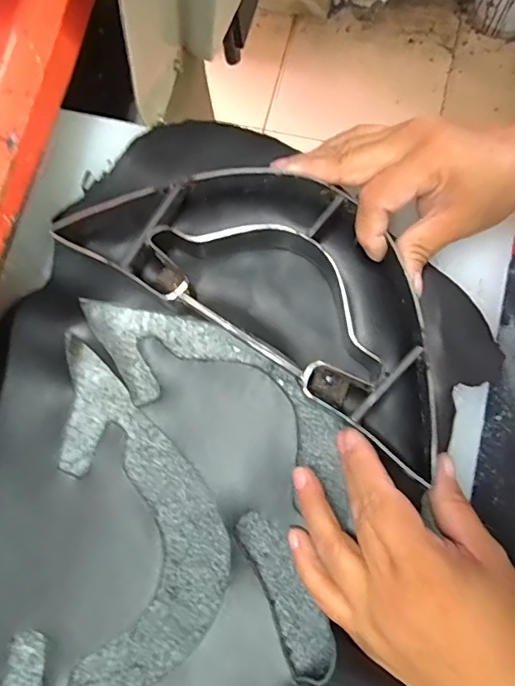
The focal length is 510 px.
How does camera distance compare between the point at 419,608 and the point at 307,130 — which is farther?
the point at 307,130

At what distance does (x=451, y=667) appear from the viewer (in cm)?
23.9

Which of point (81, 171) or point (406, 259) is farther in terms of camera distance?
point (81, 171)

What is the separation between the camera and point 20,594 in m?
0.300

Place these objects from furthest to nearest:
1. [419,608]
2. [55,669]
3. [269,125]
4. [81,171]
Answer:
[269,125] → [81,171] → [55,669] → [419,608]

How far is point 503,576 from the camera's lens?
0.834 feet

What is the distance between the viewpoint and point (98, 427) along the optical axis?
321 millimetres

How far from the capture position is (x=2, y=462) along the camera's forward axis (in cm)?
31.5

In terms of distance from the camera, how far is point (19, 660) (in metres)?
0.294

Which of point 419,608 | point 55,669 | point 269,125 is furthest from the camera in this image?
point 269,125

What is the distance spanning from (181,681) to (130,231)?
277mm

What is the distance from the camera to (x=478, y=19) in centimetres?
153.8

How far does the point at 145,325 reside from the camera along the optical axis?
33.1 cm

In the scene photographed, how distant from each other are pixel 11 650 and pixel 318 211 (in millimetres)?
328

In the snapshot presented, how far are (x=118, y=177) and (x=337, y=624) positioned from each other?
1.021 feet

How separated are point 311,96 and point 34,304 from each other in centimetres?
140.5

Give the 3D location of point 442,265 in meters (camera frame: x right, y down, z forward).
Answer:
(0.120, -0.051, 0.329)

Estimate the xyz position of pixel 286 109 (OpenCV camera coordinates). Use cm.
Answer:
(8.7, -69.8, 151.3)

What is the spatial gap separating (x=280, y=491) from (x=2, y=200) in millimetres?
231

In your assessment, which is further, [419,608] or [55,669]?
[55,669]

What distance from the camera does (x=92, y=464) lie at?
316 millimetres

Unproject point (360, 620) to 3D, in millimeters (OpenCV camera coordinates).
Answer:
(54, 145, 264)

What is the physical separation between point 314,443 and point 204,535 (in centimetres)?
8.7
